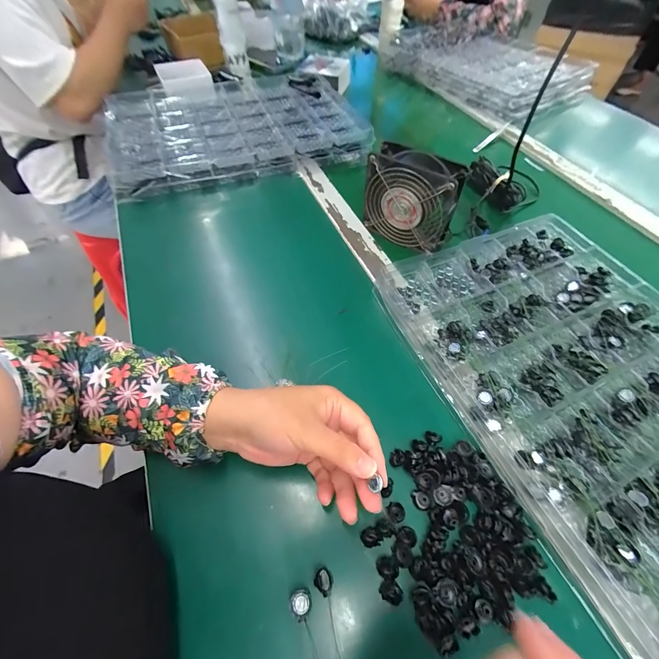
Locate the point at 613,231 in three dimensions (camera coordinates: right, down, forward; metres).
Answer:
(0.473, -0.164, 0.515)

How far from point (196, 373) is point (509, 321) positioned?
0.334m

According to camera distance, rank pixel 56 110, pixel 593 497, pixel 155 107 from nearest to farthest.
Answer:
pixel 593 497 < pixel 155 107 < pixel 56 110

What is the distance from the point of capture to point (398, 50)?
0.876 meters

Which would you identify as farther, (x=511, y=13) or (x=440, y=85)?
(x=511, y=13)

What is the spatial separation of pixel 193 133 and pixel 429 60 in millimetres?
676

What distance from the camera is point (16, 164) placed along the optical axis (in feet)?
2.628

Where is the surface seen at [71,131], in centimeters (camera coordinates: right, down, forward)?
(-61.8, -47.4, 74.1)

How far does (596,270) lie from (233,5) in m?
0.972

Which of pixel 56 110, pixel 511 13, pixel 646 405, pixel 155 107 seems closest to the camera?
pixel 646 405

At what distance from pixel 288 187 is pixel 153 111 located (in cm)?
34.6

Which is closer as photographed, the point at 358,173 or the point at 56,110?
the point at 358,173

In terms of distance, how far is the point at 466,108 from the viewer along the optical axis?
0.753 m

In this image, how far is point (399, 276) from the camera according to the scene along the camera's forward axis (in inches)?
15.26

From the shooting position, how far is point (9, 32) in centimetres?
55.3

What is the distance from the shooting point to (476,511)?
0.268 metres

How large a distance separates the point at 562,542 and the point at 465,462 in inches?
3.54

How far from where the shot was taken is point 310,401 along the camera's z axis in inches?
9.31

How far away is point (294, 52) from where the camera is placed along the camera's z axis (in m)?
0.895

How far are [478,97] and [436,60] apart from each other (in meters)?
0.204

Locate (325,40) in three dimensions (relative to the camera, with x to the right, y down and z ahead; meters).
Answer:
(-0.014, -0.955, 1.024)

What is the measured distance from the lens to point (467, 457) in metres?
0.285

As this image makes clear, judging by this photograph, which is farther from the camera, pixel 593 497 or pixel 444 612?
pixel 593 497
